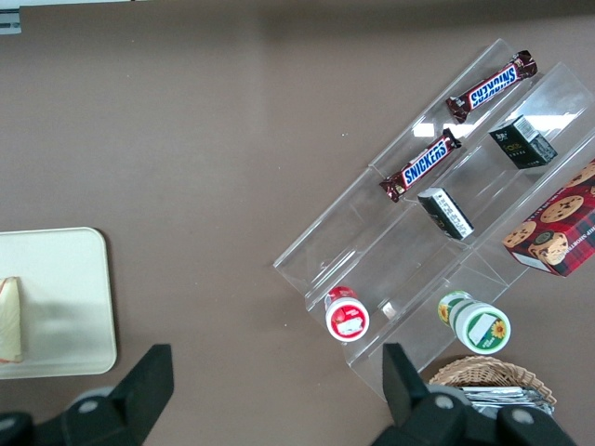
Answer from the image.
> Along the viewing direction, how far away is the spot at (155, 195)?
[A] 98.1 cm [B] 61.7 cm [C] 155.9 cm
B
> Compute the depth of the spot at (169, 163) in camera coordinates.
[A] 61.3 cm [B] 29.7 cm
A
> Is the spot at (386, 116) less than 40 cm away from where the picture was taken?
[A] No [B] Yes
A
